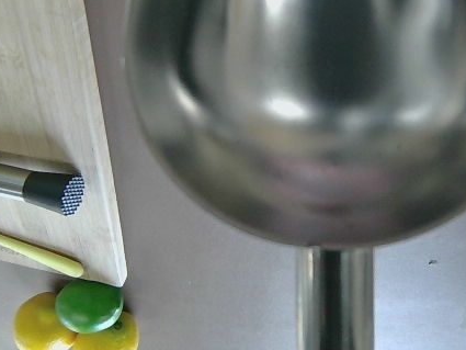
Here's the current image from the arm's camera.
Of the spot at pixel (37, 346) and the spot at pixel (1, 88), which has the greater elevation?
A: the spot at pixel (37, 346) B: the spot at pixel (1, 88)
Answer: A
